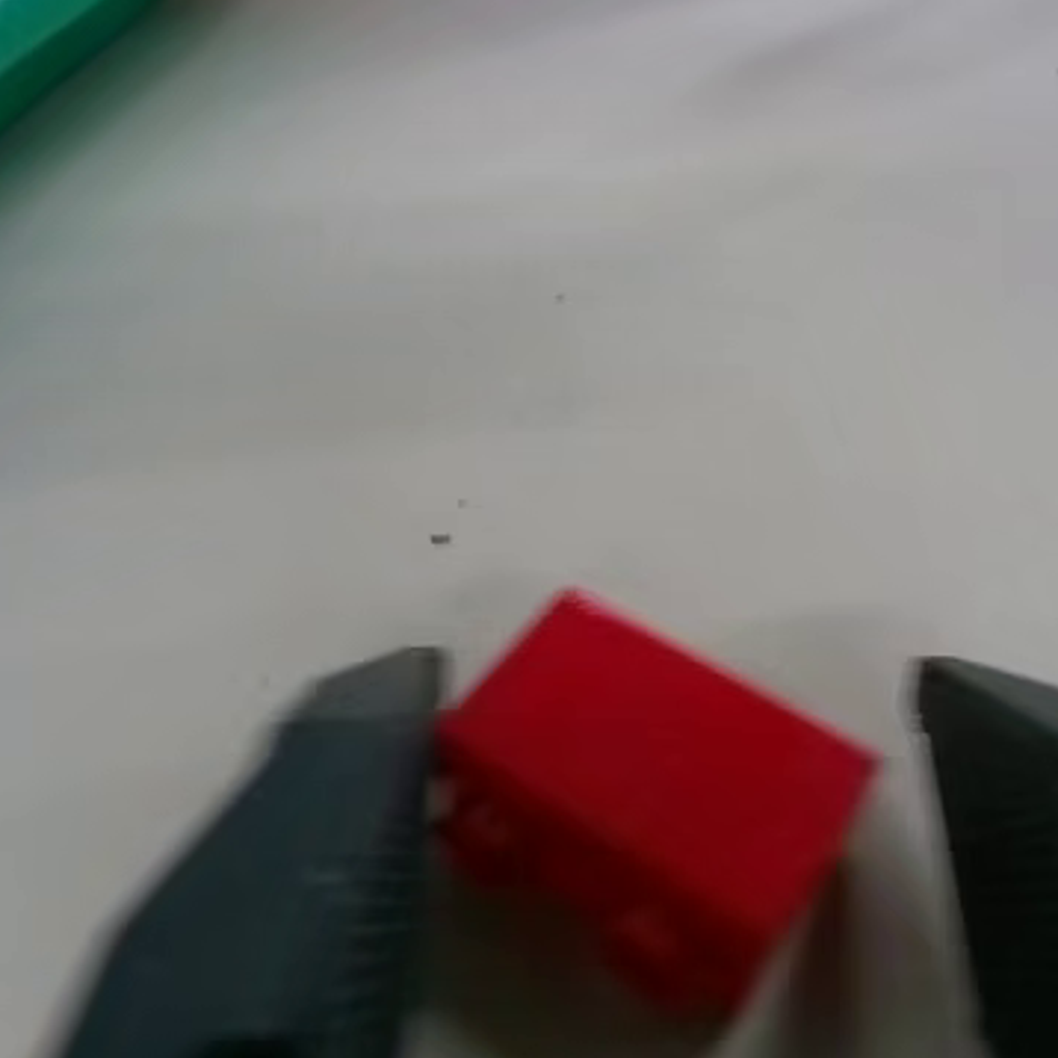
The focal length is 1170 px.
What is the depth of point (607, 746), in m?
0.096
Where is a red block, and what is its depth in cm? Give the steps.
Location: (642, 790)
Edges: (468, 695), (805, 903)
Apparent size = sqrt((805 - 468)^2 + (903 - 695)^2) = 396 px
Real size: about 3.3 cm
Distance from the camera = focal length * real size / apparent size = 1170 * 3.3 / 396 = 9.8 cm
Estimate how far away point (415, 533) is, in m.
0.135
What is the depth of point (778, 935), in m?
0.091
